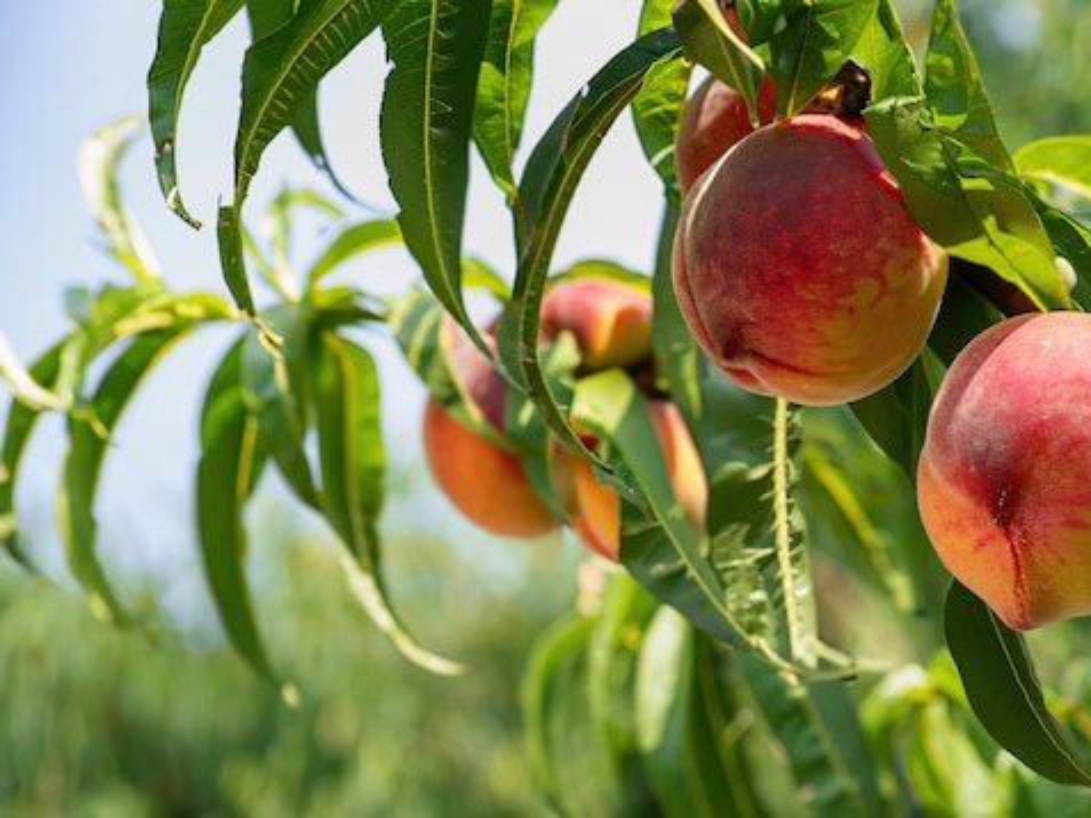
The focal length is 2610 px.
In this picture, how far from the camera is the ripe peach at pixel [1062, 467] (inches)? Leave out the unit.
Answer: 23.3
What's the straight distance from the ripe peach at pixel [1062, 467] over to the spot at [835, 300] (inches)? Leave out the unit.
Answer: 2.6
I'm checking: the green leaf at pixel [550, 213] further than 14 inches from the camera?
Answer: yes
As seen in the photo, which lies farther from the camera: the spot at [728, 574] or the spot at [799, 337]?
Answer: spot at [728, 574]
Give me the depth of the spot at [826, 341]. Measure in inches. Leave out the unit.
Answer: 24.4
For the log: distance between the green leaf at pixel [550, 213] and the spot at [728, 574] (inches)? Leave out the unit.
Answer: 4.9
